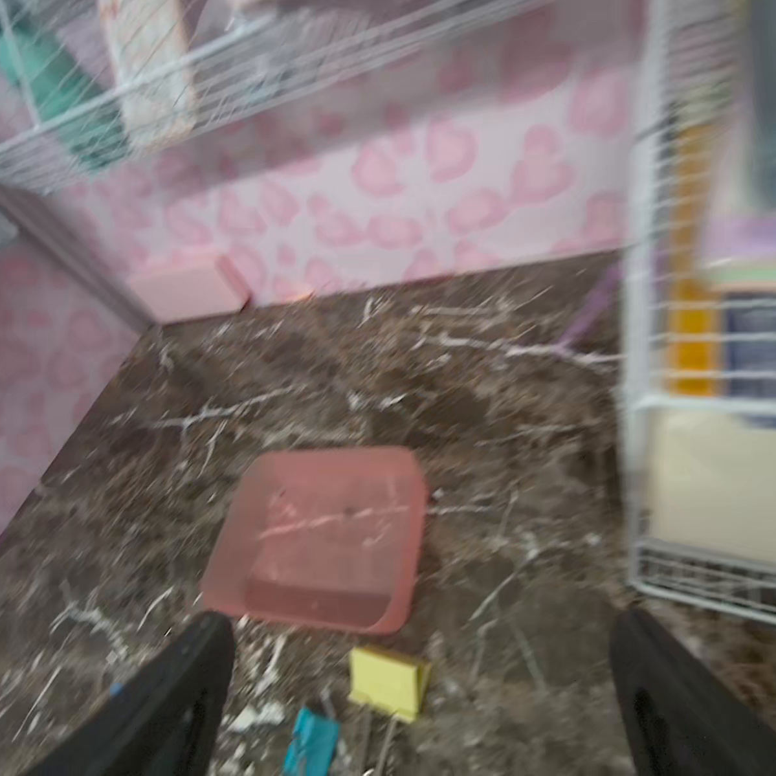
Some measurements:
Question: Give the fingertip-relative position of the yellow clip at (388, 674), gripper frame. In inches, please. A rough figure will do.
Answer: left: 1, down: 8, forward: 5

